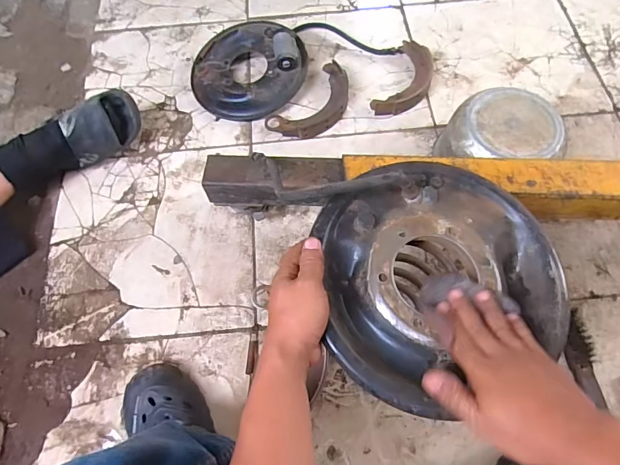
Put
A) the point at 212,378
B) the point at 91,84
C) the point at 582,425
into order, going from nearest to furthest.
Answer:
the point at 582,425
the point at 212,378
the point at 91,84

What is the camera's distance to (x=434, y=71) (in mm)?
952

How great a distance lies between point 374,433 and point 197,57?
2.832 feet

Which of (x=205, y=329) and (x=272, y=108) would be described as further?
(x=272, y=108)

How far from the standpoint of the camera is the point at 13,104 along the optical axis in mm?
924

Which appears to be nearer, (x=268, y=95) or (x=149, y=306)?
(x=149, y=306)

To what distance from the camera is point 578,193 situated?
62.7 cm

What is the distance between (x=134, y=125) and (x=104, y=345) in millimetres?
434

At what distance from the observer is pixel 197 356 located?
70.8 centimetres

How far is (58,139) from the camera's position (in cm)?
78.4

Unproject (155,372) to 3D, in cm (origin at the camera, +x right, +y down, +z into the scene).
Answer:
(-24.1, 21.8, 64.3)

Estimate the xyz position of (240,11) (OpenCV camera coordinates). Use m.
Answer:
(-0.178, -0.571, 1.068)

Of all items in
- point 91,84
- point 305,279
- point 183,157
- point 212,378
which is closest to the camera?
point 305,279

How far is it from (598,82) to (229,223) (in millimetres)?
867

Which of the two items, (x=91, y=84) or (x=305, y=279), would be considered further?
(x=91, y=84)

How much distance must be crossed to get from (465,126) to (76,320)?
2.575ft

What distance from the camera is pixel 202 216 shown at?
0.822 metres

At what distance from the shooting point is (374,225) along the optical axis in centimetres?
45.3

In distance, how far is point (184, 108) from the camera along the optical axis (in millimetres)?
937

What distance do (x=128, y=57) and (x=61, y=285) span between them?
22.36 inches

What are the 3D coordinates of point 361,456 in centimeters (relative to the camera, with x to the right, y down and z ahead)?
(7.8, 34.3, 63.3)

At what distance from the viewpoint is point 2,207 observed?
767mm

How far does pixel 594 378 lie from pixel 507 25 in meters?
0.805
